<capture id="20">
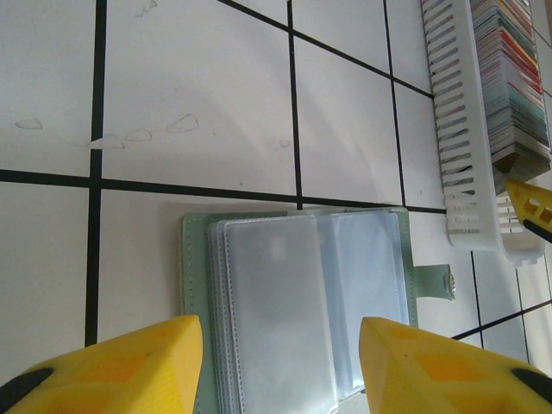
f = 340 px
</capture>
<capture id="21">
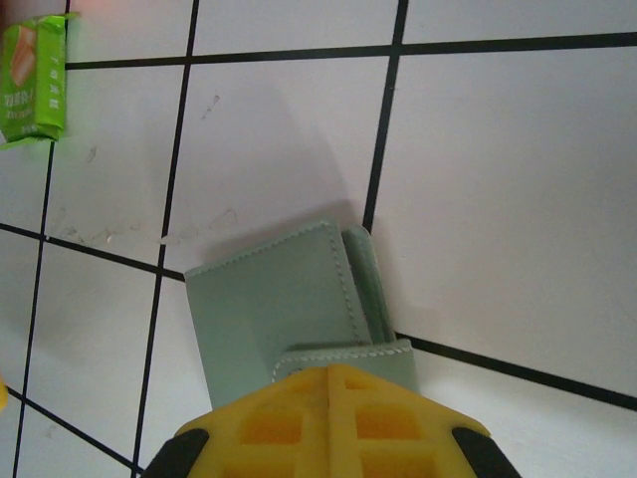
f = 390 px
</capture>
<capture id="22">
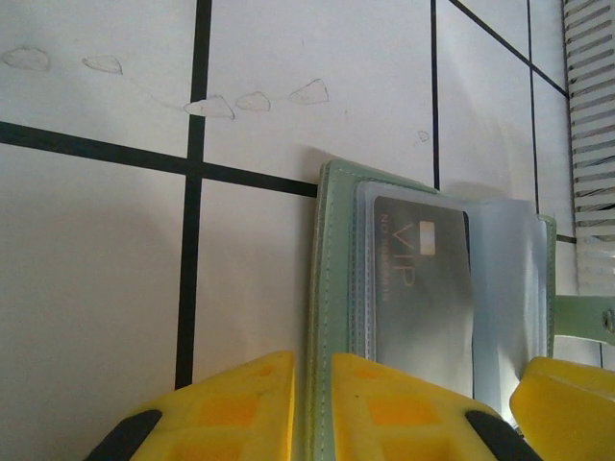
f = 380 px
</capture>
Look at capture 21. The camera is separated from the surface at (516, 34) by 12.2 cm.
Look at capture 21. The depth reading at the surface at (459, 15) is 12.9 cm.
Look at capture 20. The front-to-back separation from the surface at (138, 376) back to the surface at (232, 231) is 7.9 cm.
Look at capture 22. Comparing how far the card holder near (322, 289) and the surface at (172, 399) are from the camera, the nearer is the surface at (172, 399).
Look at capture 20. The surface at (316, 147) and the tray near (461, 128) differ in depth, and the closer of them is the surface at (316, 147).
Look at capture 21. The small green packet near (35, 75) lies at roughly 21.0 cm from the camera.
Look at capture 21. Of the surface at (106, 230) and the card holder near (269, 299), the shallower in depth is the card holder near (269, 299).
